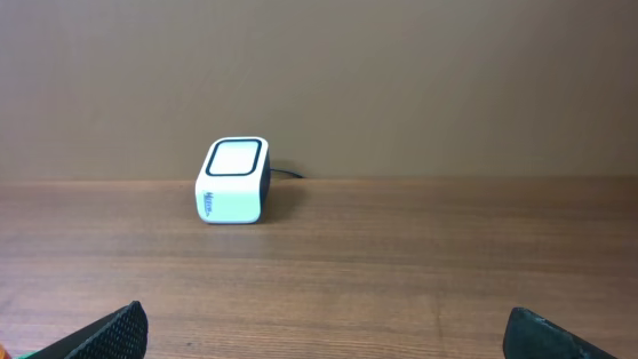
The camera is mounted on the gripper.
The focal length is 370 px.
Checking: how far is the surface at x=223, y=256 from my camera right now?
45 centimetres
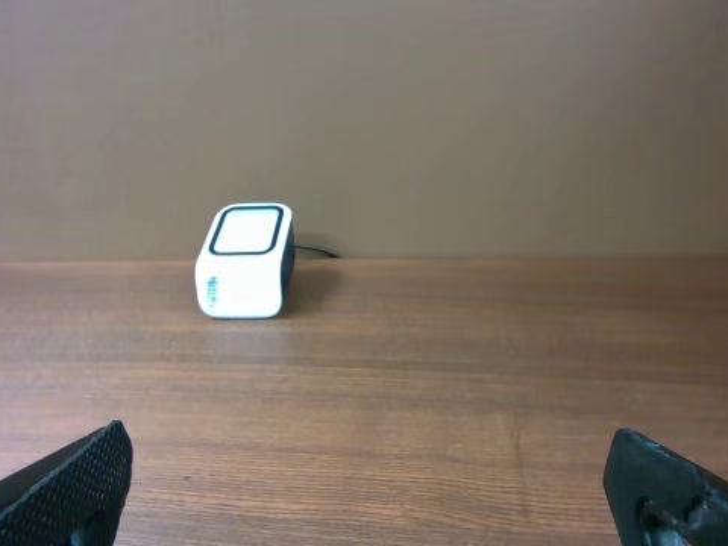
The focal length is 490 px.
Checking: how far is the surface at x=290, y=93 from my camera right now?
57 centimetres
